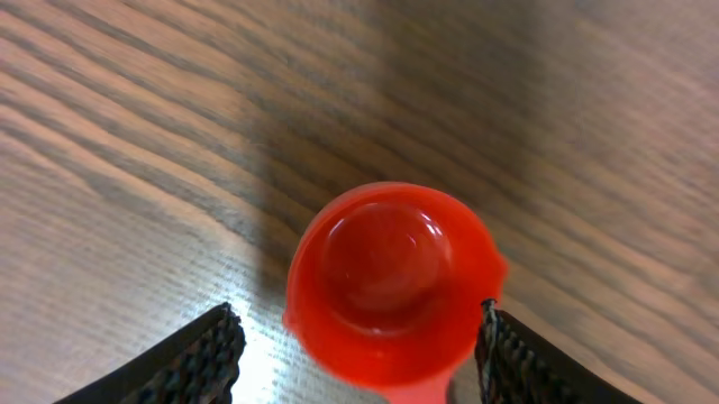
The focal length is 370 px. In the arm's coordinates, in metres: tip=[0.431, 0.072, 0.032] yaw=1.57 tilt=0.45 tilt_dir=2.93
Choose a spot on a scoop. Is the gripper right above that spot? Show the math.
Scoop: at (398, 269)
Where the gripper would land: (349, 294)
Gap right in the image ≈ 0.018 m
Gap up in the image ≈ 0.009 m
Image right, in the arm's axes = (cos(yaw), sin(yaw)) = (cos(1.57), sin(1.57)) = (0.001, 1.000)
Image up, in the arm's axes = (-sin(yaw), cos(yaw)) = (-1.000, 0.001)
Move = gap right × image right + gap up × image up = 0.018 × (0.001, 1.000) + 0.009 × (-1.000, 0.001) = (-0.009, 0.018) m
New position = tip + move = (0.431, 0.072) + (-0.009, 0.018) = (0.422, 0.090) m
Length of the move = √((-0.009)² + 0.018²) = 0.02012 m
Lined up (within 0.02 m)? 0.02012 ≥ 0.02, so no
